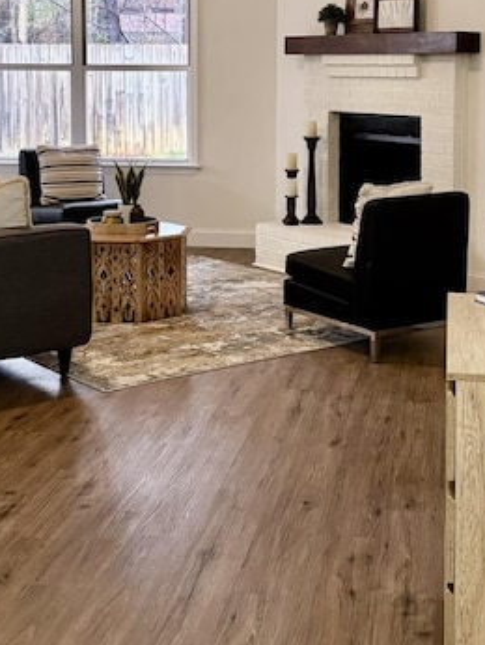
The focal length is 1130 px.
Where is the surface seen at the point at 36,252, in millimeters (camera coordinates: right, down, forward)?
(-854, -293, 4681)

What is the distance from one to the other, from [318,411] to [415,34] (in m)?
3.09

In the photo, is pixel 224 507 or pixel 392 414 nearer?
pixel 224 507

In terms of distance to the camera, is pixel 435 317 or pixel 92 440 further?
pixel 435 317

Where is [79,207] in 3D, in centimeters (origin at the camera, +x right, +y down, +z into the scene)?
(-107, -75, 736)

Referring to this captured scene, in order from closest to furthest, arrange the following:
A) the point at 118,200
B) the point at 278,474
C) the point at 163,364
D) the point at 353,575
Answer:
the point at 353,575 < the point at 278,474 < the point at 163,364 < the point at 118,200

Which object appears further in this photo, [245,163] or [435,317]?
[245,163]

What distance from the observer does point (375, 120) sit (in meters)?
7.51

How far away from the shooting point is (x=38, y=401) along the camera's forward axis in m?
4.72

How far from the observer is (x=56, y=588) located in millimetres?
3087

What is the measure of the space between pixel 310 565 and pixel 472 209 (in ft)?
13.6

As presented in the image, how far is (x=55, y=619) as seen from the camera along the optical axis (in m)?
2.93

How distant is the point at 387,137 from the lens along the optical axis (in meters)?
7.44

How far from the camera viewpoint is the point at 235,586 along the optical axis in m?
3.12

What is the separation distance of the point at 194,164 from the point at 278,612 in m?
5.75

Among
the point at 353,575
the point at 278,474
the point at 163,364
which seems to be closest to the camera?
the point at 353,575

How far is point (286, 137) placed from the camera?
805 centimetres

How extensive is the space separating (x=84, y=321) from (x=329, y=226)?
9.90ft

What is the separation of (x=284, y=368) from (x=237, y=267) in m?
2.48

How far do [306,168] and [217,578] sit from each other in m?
5.04

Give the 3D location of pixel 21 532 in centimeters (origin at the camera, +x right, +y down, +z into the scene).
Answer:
(-65, 61, 345)

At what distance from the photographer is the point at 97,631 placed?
9.43 feet

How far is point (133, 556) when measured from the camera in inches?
130
